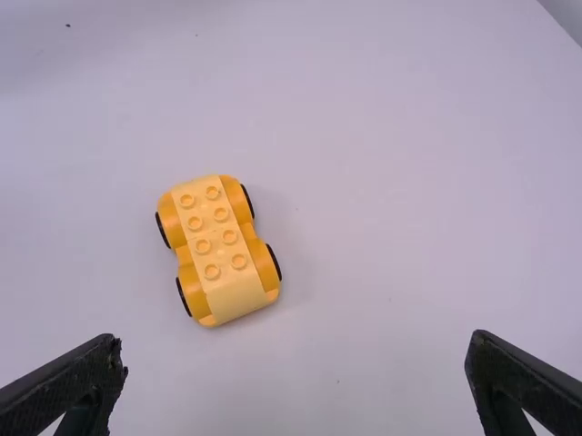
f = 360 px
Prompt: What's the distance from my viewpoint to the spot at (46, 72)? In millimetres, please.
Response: 301 mm, roughly.

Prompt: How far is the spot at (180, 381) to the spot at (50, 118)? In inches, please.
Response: Roughly 9.1 in.

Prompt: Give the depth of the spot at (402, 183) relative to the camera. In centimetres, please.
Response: The camera is 27.8 cm from the spot at (402, 183).

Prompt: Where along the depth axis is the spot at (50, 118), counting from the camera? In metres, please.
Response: 0.282 m, roughly.

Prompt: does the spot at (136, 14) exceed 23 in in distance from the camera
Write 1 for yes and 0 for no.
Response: 0

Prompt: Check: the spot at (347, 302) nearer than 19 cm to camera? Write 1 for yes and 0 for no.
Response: 0

